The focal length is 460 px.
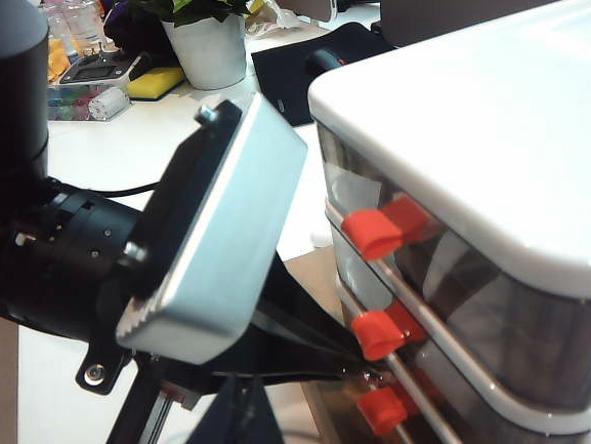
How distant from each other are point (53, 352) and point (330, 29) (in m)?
0.981

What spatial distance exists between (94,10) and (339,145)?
136.4 centimetres

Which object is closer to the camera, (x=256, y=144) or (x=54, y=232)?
(x=256, y=144)

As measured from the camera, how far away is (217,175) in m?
0.125

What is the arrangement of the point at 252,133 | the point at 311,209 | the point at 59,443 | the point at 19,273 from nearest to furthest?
the point at 252,133
the point at 19,273
the point at 59,443
the point at 311,209

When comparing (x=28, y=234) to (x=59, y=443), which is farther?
(x=59, y=443)

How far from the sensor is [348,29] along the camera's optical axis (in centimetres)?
99.1

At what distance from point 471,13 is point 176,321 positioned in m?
0.698

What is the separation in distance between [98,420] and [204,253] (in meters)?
0.312

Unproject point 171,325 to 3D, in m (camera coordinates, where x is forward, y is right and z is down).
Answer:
(0.110, -0.029, 0.024)

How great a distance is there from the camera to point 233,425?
0.087 m

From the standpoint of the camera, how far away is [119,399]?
0.372 metres

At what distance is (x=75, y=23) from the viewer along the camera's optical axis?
1255mm

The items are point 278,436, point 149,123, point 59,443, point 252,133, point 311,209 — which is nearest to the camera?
point 278,436

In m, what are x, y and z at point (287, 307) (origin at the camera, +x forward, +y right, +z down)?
(0.208, -0.004, 0.038)

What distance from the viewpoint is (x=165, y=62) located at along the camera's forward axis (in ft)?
3.319

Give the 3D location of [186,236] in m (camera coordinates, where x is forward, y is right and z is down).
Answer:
(0.116, -0.027, 0.004)

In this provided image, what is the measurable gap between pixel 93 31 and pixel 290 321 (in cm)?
134.3

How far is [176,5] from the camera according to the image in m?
0.760

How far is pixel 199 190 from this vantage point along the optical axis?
12.3 centimetres

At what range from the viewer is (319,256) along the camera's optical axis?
336 millimetres

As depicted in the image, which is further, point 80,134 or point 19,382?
point 80,134
